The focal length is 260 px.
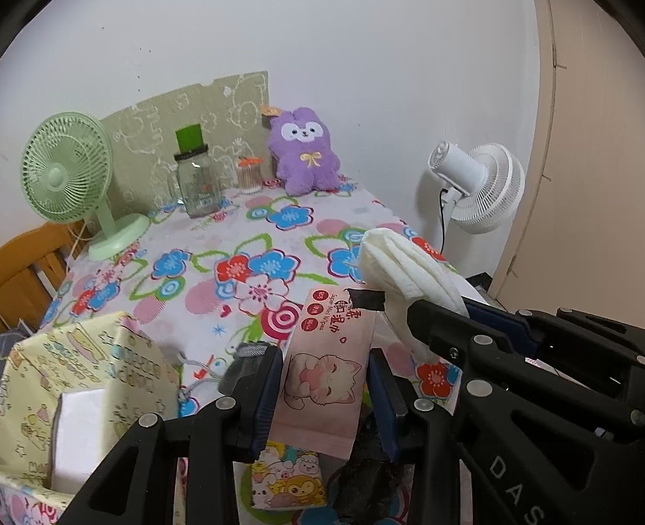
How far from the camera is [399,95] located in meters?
0.610

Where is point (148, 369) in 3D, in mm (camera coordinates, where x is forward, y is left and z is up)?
(159, 135, -79)

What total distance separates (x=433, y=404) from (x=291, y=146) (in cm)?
53.7

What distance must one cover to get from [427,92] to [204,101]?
0.605 m

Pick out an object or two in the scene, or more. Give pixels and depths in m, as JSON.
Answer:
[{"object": "wipes pack", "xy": [319, 376], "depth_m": 0.108}, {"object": "desk", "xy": [275, 225], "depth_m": 0.442}, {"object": "grey drawstring pouch", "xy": [245, 359], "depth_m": 0.198}]

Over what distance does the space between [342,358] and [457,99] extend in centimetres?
89.5

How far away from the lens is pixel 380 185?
766 mm

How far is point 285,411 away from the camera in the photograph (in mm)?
100

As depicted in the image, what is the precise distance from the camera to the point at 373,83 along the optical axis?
575 mm

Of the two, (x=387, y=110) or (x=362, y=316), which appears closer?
(x=362, y=316)

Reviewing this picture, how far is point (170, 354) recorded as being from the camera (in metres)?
0.237

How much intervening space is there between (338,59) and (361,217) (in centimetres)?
43.6

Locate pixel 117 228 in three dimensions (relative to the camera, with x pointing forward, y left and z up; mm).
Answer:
(470, 468, 91)

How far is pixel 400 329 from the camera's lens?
0.410 ft

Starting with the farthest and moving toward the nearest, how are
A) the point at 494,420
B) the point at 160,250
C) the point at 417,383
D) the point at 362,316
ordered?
the point at 160,250 > the point at 417,383 > the point at 362,316 > the point at 494,420

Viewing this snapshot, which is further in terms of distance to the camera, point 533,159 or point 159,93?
point 533,159

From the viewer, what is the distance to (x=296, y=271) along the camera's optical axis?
33.9cm

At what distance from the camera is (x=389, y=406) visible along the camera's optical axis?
7.5 cm
